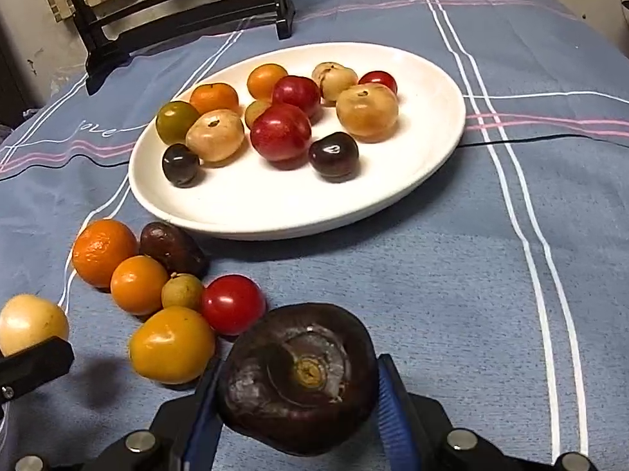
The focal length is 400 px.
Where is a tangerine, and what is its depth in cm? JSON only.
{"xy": [102, 244], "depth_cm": 22.4}
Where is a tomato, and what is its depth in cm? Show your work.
Pixel: (231, 302)
Edge pixels: (208, 323), (255, 284)
Size in the image = sqrt((255 - 208)^2 + (323 - 284)^2) = 61 px
Physical size ≈ 3.0 cm
Depth = focal length * physical size / size in the image = 400 * 3.0 / 61 = 19.7 cm
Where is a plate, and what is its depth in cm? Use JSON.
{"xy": [242, 200], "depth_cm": 26.3}
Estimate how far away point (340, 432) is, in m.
0.100
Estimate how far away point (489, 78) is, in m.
0.296
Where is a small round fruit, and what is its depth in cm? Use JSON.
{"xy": [366, 108], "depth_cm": 25.6}
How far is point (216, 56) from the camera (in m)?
0.492
